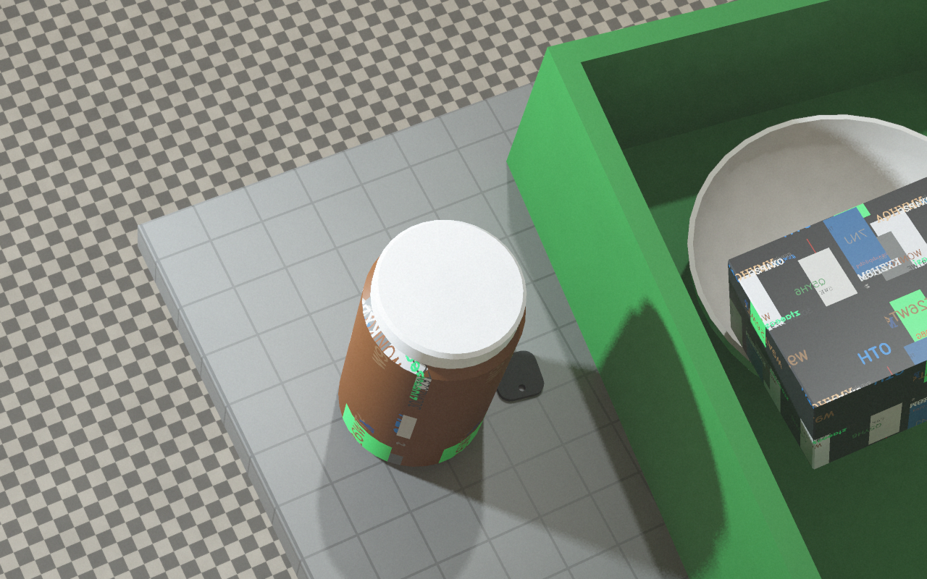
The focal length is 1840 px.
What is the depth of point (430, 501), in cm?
96.8
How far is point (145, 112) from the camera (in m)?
2.06
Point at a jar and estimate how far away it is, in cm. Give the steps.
Position in the image: (431, 341)
Endpoints: (355, 321), (507, 365)
Apparent size = √((507 - 355)² + (365 - 321)²) = 158 px
Real size ≈ 7.6 cm
Depth = focal length · real size / apparent size = 1840 · 7.6 / 158 = 88.5 cm
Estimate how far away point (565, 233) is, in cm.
100.7
